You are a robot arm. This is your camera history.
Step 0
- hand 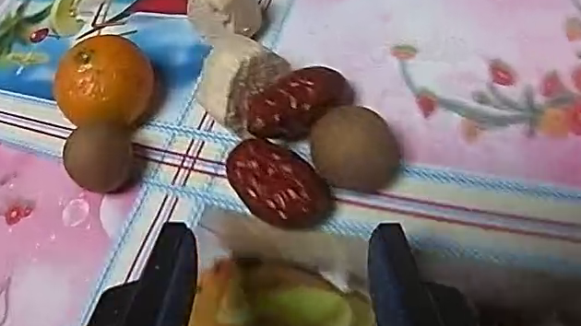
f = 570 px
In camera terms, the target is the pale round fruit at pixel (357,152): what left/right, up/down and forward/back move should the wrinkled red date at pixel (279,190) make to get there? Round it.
right 2 centimeters / up 1 centimeter / back 0 centimeters
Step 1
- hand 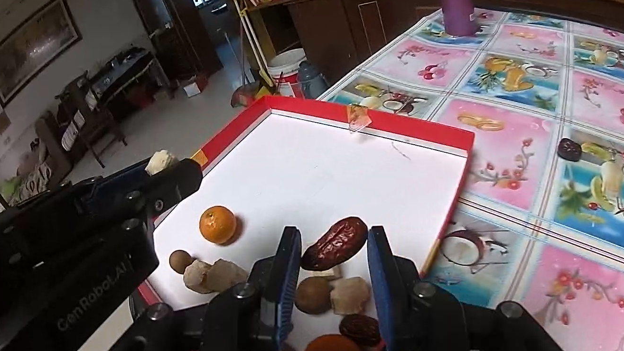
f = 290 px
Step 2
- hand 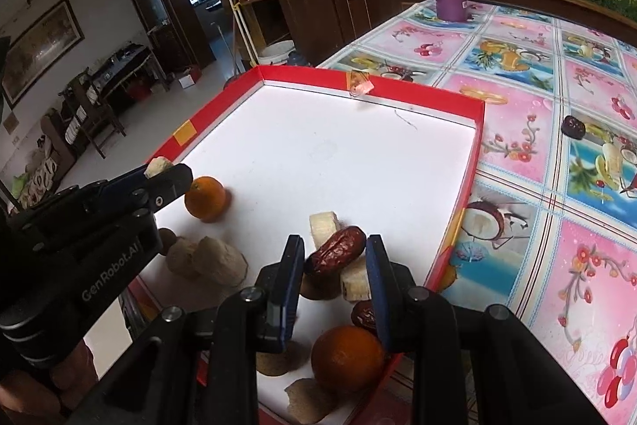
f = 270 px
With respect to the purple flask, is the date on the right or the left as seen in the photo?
left
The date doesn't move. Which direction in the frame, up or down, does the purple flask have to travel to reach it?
down
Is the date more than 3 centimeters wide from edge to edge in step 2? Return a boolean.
false
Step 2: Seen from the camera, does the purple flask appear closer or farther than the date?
farther
